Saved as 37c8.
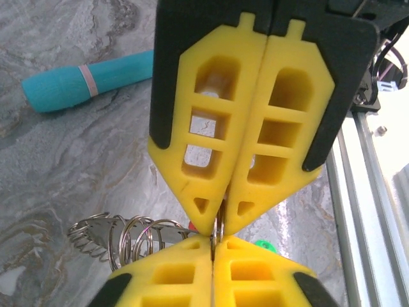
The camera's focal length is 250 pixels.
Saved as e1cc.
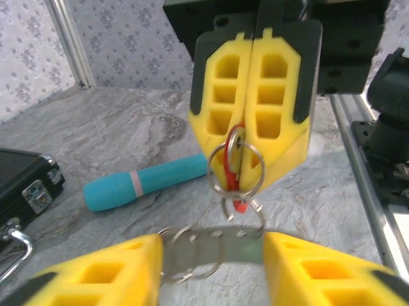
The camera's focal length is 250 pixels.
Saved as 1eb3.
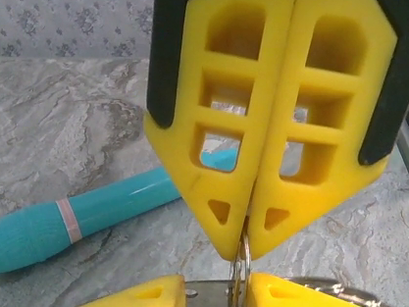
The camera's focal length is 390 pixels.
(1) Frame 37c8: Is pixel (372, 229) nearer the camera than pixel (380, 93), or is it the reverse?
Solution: That's pixel (372, 229).
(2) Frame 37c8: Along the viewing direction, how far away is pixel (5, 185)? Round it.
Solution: Roughly 10 in.
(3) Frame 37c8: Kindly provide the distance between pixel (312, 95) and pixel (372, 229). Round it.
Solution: Looks like 10 in.
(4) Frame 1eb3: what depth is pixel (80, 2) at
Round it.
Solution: Looks like 27 in.
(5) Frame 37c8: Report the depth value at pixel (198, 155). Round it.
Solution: It's about 11 in away.
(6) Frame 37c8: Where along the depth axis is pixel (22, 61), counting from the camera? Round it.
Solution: Pixel (22, 61) sits about 13 in away.
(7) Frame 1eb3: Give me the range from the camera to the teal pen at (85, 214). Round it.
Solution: It's 12 in away.
